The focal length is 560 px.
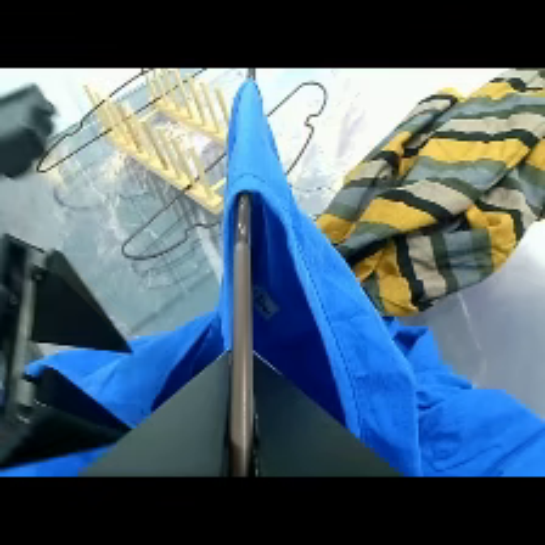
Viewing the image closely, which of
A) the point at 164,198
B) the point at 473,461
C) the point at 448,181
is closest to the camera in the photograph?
the point at 473,461

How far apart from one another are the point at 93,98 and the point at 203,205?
32.2 centimetres

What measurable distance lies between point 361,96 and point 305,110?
89 mm

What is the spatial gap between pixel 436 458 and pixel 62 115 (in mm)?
948

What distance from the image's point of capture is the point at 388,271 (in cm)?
60.5

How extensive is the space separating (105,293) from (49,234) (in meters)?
0.189

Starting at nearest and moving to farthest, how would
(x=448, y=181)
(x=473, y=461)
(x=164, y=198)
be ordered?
(x=473, y=461) < (x=448, y=181) < (x=164, y=198)

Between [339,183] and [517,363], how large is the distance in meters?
0.335

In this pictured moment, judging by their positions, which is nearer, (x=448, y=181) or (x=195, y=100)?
(x=448, y=181)

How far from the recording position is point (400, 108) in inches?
32.63

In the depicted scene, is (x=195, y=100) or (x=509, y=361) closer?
(x=509, y=361)

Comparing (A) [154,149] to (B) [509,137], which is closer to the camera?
(B) [509,137]

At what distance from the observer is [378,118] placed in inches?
32.53

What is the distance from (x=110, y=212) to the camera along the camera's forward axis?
84.7 centimetres

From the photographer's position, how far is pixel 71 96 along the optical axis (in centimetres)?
109.0

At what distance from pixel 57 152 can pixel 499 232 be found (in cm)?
76.9

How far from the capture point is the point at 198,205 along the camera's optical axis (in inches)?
31.72

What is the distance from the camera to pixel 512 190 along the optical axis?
0.602 metres

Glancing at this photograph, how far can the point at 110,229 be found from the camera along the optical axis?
81.9cm

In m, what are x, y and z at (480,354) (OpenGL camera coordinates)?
(0.238, -0.051, -0.546)

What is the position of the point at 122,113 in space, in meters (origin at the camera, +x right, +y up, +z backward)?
(-0.182, 0.303, -0.894)

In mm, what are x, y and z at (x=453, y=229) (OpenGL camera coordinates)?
(234, 78, -603)

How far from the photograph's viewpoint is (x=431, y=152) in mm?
655
